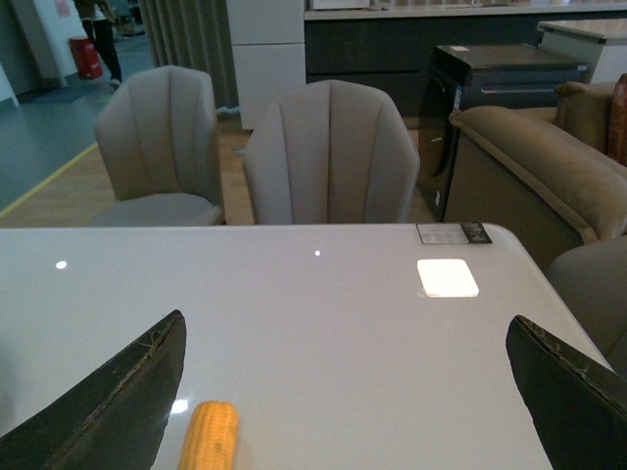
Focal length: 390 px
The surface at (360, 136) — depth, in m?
approx. 1.01m
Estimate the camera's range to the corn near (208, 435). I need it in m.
approx. 0.38m
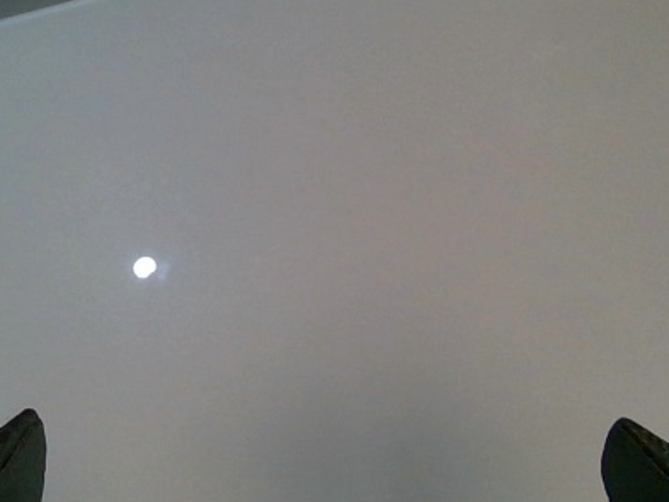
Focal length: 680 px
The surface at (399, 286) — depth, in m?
approx. 0.50m
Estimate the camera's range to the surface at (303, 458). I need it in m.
approx. 0.44m
